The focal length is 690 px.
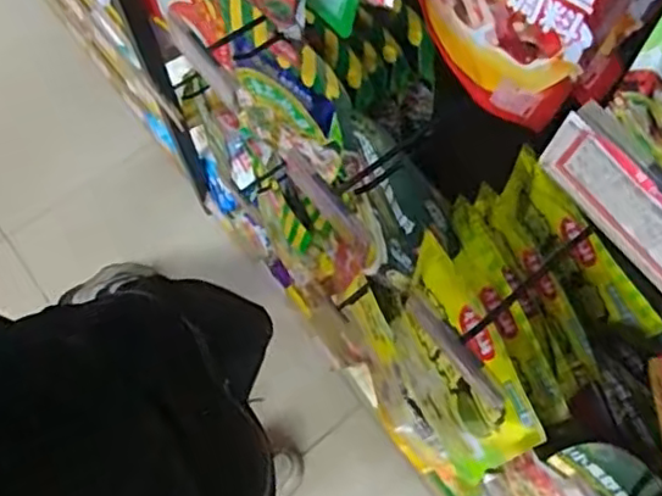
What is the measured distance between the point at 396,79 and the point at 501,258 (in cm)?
23.9

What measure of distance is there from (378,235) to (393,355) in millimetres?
269

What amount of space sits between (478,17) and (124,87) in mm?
1174

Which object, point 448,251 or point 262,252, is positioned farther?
point 262,252

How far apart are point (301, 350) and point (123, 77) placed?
694mm

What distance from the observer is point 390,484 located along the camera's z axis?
1.417 metres

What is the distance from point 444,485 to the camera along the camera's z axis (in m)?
1.313

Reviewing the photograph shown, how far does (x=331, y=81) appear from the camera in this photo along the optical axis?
645 mm

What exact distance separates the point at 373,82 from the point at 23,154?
48.23 inches

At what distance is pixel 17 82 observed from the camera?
1.618 m

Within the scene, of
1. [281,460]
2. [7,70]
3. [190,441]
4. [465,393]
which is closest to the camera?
[190,441]

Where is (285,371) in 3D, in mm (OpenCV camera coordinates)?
(-89, 241, 1445)

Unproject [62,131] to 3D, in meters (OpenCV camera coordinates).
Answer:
(-0.627, -0.280, 1.632)

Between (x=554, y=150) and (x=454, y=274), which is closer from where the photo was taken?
(x=554, y=150)

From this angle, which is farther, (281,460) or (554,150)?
(281,460)

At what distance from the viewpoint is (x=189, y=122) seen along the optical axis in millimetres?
1244

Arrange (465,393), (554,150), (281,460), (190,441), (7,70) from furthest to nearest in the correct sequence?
(7,70) > (281,460) > (465,393) > (190,441) > (554,150)

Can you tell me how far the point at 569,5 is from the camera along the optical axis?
0.424m

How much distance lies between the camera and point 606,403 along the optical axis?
65.9cm

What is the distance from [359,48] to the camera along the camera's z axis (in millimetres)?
680

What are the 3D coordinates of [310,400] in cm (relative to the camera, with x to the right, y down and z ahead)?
(-4.0, 30.2, 145.7)

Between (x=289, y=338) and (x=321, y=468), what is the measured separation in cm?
26.8

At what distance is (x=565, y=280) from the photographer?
0.679 m
